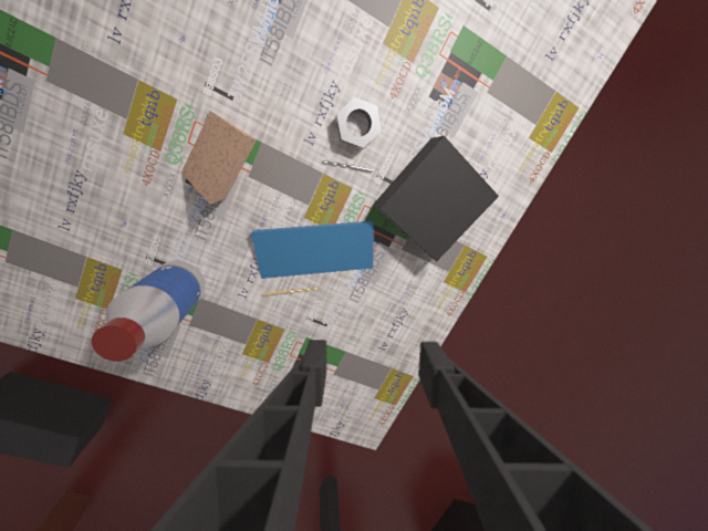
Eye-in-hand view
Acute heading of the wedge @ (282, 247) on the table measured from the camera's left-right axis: 3 degrees
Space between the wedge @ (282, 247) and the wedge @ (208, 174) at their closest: 0.041 metres
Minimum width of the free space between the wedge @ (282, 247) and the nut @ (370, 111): 0.075 metres
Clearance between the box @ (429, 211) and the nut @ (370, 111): 0.045 metres
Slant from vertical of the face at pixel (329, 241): 77 degrees
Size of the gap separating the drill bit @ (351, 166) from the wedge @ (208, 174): 0.067 metres
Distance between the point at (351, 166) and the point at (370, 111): 0.055 metres
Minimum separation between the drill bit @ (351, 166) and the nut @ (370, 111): 0.017 metres
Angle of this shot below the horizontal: 71 degrees
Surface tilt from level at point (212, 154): 49 degrees
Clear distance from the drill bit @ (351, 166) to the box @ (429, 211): 0.023 metres
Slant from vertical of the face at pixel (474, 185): 90 degrees
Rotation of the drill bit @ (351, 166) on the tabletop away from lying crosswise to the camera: 10 degrees
